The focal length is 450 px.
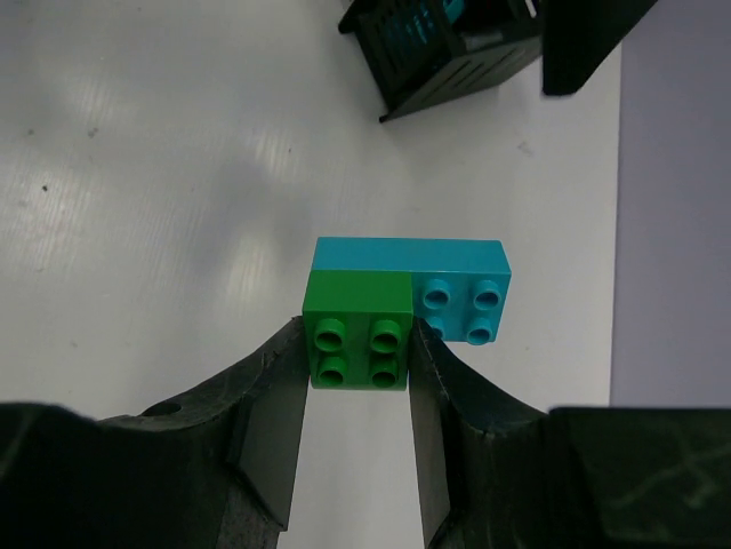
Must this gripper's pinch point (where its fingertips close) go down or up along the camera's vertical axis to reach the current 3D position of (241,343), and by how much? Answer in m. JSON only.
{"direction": "down", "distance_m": 0.042}

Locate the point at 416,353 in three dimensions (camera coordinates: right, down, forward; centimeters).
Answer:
(1.1, 2.1, 11.8)

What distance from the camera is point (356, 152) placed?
452 mm

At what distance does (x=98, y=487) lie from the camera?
42 millimetres

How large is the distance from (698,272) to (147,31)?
2.017 feet

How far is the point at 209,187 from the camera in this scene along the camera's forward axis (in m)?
0.385

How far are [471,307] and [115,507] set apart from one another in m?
0.120

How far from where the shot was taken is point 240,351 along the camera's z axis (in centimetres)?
37.9

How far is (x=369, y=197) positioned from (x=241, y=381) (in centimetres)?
37.4

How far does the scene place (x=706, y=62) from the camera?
1.819 ft

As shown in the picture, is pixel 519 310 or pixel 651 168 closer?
pixel 519 310

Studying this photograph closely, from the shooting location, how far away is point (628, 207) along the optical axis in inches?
23.92

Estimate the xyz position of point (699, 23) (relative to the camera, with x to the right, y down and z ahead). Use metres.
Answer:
(0.420, -0.321, 0.574)

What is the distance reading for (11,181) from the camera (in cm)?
32.4

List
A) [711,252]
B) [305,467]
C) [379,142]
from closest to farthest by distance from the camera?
1. [305,467]
2. [379,142]
3. [711,252]

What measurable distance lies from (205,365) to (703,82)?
657mm

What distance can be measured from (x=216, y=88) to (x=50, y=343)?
247 mm

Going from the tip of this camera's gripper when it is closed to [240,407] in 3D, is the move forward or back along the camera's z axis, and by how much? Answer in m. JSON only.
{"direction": "back", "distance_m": 0.072}

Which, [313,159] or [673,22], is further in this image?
[673,22]

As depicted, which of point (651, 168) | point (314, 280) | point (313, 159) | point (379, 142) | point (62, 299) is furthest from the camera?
point (651, 168)

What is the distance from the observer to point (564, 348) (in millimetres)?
543

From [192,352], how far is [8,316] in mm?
126

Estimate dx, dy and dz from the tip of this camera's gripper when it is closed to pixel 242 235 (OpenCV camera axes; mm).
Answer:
(-110, -51, 243)

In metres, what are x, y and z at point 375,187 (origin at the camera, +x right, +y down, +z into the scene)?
(0.001, -0.086, 0.456)

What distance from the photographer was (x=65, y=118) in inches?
13.53

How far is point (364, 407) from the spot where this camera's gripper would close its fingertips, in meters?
0.292

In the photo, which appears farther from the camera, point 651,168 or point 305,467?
point 651,168
